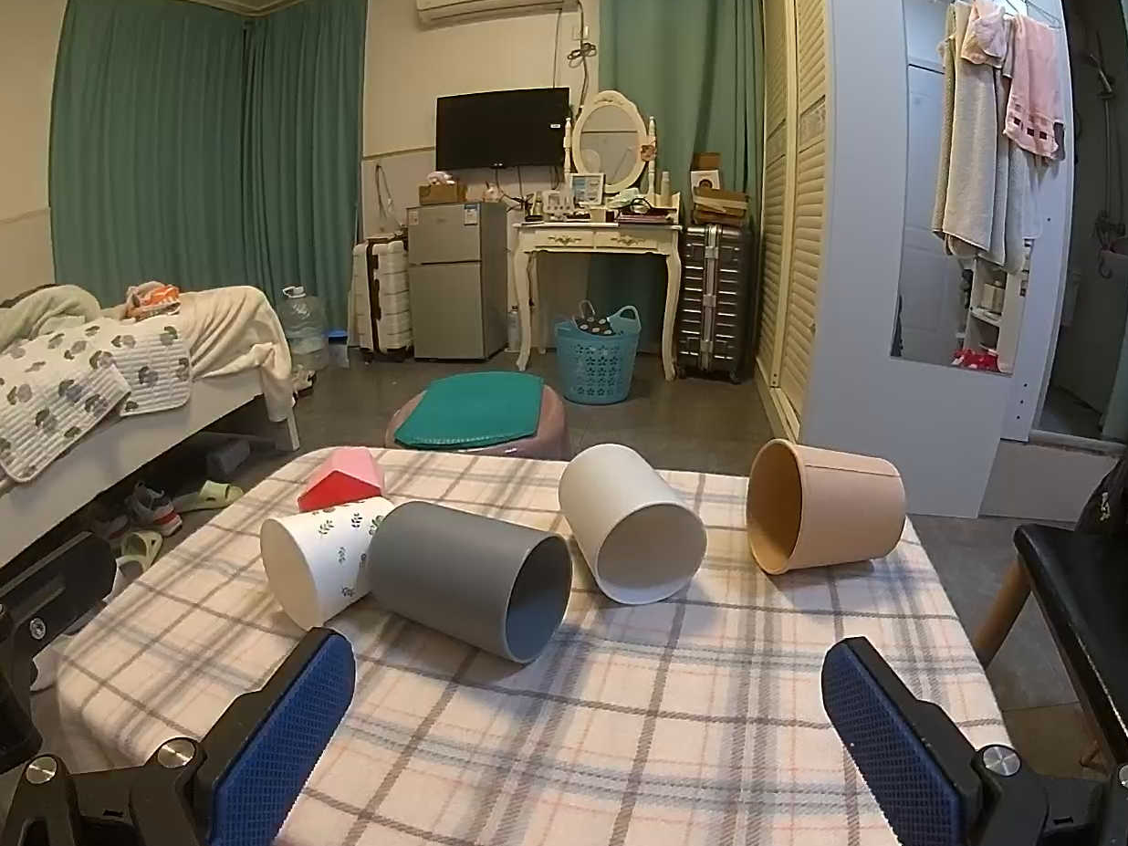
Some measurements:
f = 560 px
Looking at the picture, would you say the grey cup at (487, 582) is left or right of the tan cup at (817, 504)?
Left
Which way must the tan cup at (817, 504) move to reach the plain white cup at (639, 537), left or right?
Left
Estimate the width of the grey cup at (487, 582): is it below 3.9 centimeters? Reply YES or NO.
NO
